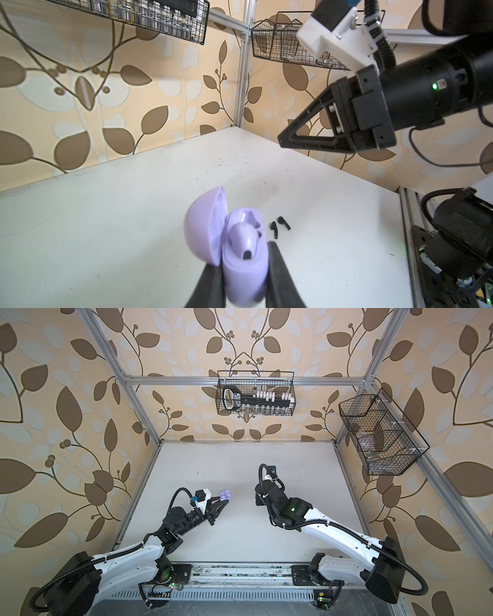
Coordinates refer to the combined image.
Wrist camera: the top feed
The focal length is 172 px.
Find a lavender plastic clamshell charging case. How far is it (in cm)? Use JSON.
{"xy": [205, 226], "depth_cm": 7.3}
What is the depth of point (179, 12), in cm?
38.4
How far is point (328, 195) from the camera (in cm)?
49.3
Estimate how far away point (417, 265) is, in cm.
33.0
